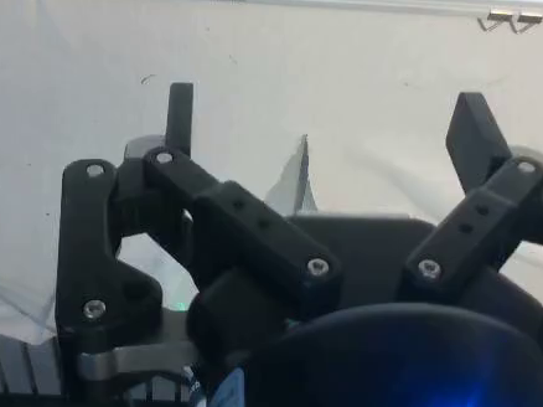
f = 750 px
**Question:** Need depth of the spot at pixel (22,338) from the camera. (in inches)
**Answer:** Depth: 36.4 inches.

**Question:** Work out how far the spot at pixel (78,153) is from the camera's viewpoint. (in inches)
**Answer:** It's 28.1 inches away.

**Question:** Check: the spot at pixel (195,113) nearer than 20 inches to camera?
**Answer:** No

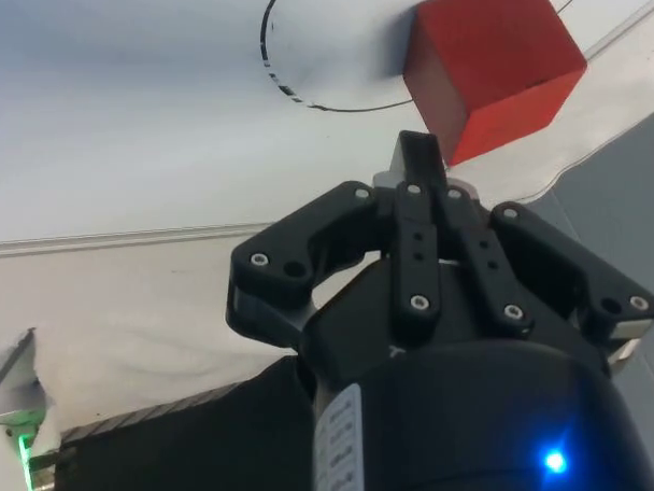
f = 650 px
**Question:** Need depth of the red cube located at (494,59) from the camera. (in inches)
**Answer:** Depth: 9.5 inches.

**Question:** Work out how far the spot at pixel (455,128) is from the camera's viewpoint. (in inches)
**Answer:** It's 10.0 inches away.

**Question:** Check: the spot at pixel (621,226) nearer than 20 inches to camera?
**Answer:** No

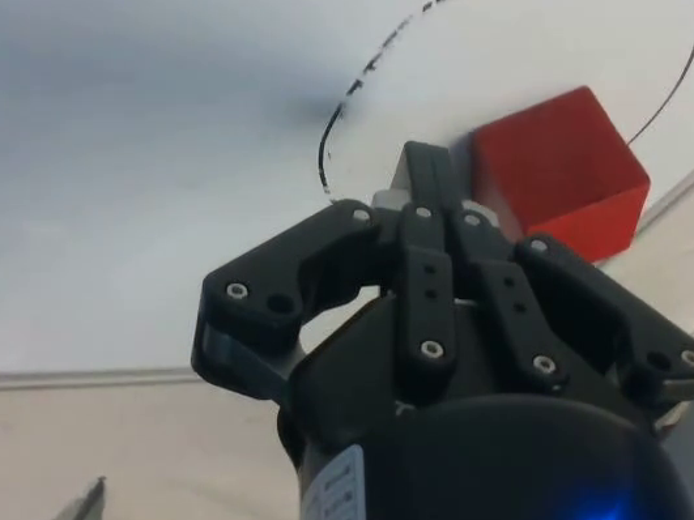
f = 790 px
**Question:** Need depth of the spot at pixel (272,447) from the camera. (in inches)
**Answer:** Depth: 22.2 inches.

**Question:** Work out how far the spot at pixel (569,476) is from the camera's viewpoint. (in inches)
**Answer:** It's 4.3 inches away.

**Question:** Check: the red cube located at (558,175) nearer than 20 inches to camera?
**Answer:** Yes

